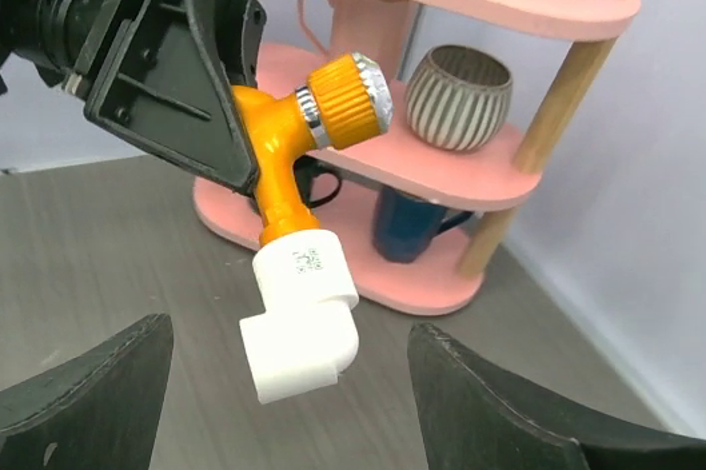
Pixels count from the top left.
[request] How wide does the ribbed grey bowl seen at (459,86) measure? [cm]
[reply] 9.8 cm
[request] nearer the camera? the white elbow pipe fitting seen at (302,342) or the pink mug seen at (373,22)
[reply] The white elbow pipe fitting
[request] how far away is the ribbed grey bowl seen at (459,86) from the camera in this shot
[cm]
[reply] 46.8 cm
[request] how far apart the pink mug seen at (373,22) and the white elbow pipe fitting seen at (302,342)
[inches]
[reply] 16.0 in
